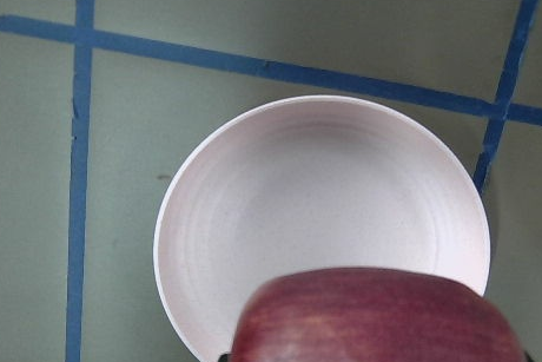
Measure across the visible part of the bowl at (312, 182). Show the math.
True span: about 18.4 cm
Edges: (154, 259), (465, 173)
Span in the image = sqrt((465 - 154)^2 + (259 - 173)^2) = 323 px
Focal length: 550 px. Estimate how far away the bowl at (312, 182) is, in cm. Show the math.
Depth = focal length * true span / span in the image = 550 * 18.4 / 323 = 31.3 cm
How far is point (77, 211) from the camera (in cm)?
33.8
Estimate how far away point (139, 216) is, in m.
0.34
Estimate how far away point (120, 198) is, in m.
0.34
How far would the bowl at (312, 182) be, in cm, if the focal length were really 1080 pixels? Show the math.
Depth = focal length * true span / span in the image = 1080 * 18.4 / 323 = 61.5 cm
